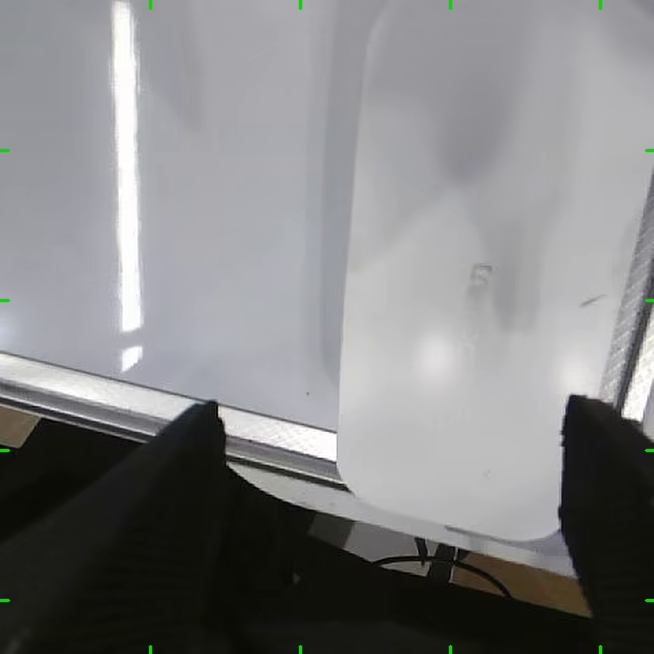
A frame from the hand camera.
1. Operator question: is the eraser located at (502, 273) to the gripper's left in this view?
no
